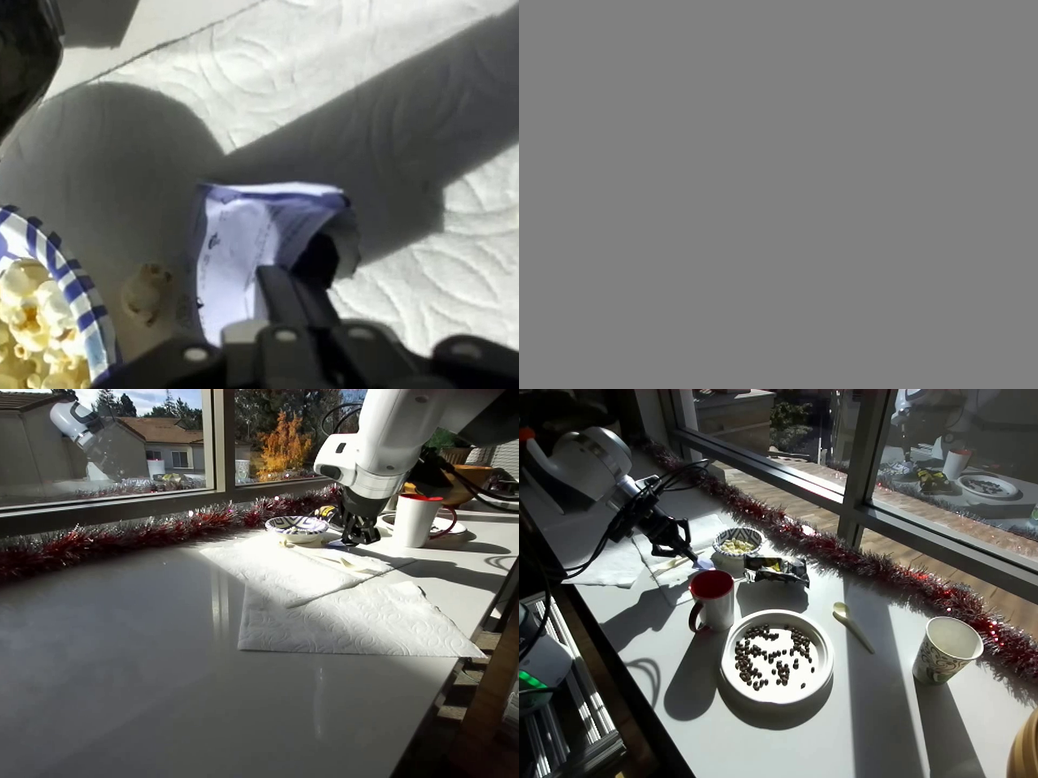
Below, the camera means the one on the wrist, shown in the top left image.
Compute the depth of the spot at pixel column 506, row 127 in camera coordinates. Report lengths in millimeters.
Roughly 195 millimeters.
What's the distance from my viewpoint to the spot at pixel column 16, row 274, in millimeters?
Around 267 millimeters.
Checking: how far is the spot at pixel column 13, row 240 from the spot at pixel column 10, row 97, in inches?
Somewhere around 2.2 inches.
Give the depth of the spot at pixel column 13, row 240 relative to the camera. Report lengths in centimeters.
24.8 centimeters, roughly.
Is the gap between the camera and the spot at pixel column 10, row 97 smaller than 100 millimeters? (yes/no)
No.
